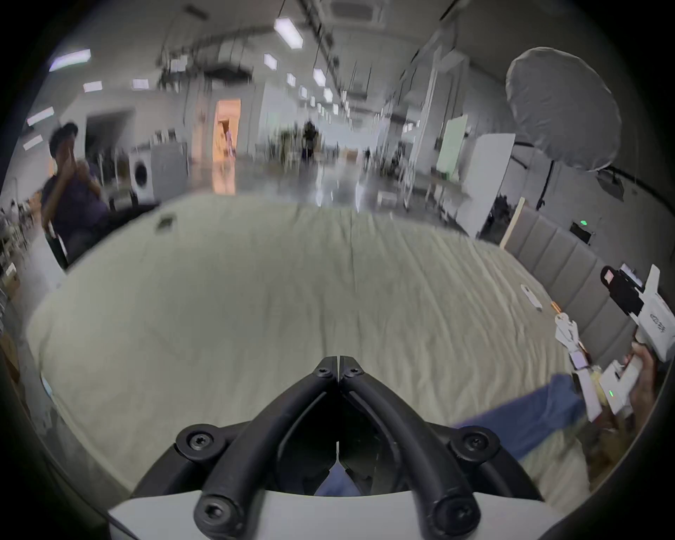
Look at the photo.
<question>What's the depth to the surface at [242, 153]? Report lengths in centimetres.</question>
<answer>558.7</answer>
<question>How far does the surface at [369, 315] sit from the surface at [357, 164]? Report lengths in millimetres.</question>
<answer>6826</answer>
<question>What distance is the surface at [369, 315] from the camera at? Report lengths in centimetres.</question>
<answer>37.9</answer>
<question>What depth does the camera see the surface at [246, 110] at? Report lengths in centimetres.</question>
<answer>476.2</answer>
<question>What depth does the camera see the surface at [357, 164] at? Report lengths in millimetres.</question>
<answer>6100</answer>
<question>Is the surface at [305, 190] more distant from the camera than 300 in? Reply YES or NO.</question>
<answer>NO</answer>
